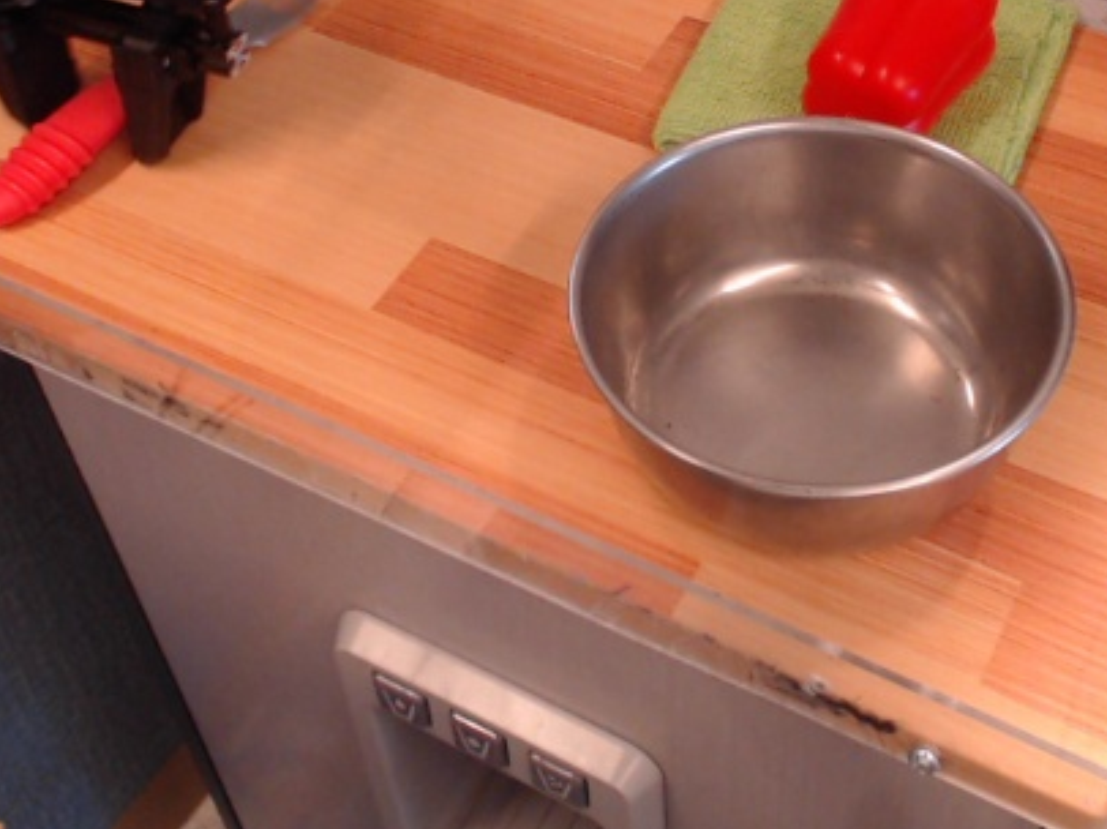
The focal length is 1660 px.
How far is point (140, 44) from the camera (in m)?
0.469
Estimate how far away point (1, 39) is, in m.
0.490
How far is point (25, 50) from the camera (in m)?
0.503
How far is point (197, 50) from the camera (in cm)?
47.5
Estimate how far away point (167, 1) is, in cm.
46.1
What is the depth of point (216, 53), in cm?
47.3
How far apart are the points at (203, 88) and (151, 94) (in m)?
0.030
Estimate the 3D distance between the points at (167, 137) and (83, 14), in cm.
4.3
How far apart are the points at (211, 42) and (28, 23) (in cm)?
6.2
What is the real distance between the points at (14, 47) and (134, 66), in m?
0.050
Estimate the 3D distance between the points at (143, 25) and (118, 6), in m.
0.017
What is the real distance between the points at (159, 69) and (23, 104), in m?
0.064
